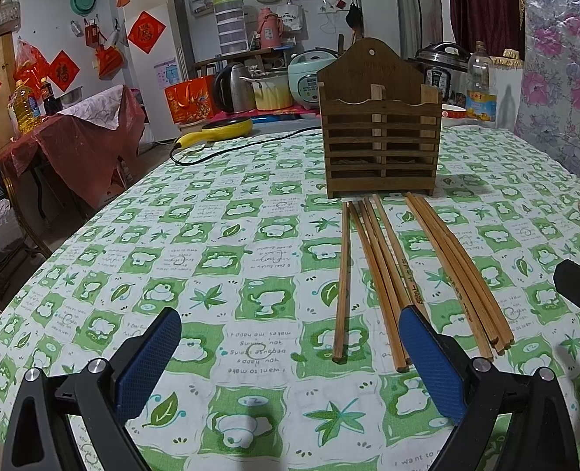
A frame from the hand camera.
Prompt: Does pixel 180,249 appear deeper in the image than pixel 284,321?
[A] No [B] Yes
Response: [B]

Prompt: Does pixel 101,42 appear deeper in the image than pixel 252,335?
[A] No [B] Yes
Response: [B]

Prompt: Does pixel 270,180 appear deeper in the image than pixel 465,244?
[A] Yes [B] No
Response: [A]

Prompt: Tell me if pixel 259,63 is nearer to the camera than 100cm.
[A] No [B] Yes
Response: [A]

